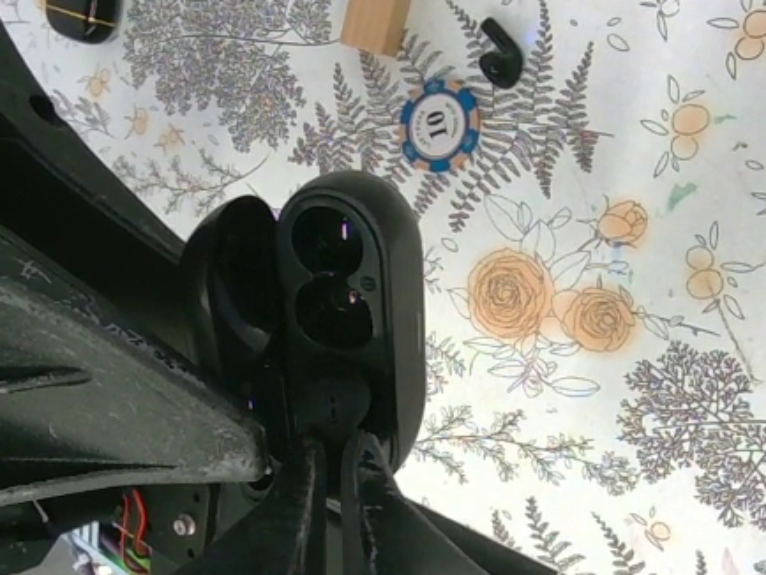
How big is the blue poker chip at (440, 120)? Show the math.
Real size: about 3.9 cm
Endpoints: (440, 80), (440, 171)
Apparent size = 171 - 80 = 91 px
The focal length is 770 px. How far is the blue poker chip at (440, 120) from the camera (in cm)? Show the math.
Depth = focal length * real size / apparent size = 770 * 3.9 / 91 = 33.0 cm
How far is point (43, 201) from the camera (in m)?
0.16
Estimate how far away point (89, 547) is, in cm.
56.1
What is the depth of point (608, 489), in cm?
32.2
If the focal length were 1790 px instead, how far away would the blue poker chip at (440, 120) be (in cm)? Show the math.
Depth = focal length * real size / apparent size = 1790 * 3.9 / 91 = 76.7 cm
